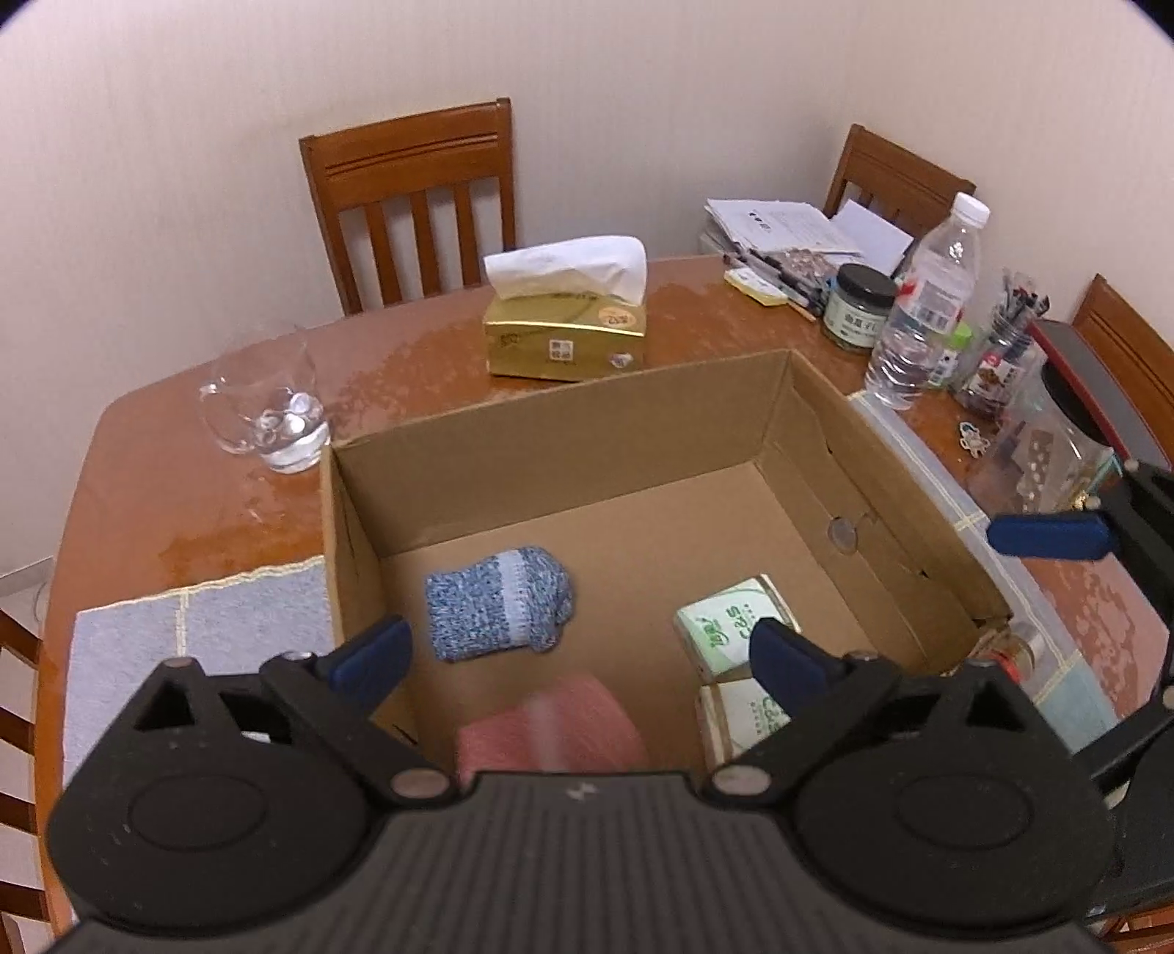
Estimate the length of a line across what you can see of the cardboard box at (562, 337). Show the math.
True size ≈ 12.8 cm
Endpoints: (486, 337), (643, 337)
Size in the image = 643 - 486 = 157 px
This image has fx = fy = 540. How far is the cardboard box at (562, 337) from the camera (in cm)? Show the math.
Depth = focal length × true size / size in the image = 540 × 12.8 / 157 = 44.0 cm
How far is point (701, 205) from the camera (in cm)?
116.0
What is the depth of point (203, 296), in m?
0.834
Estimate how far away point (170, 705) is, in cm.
7.1
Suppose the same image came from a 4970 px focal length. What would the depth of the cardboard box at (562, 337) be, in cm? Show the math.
Depth = focal length × true size / size in the image = 4970 × 12.8 / 157 = 405.2 cm
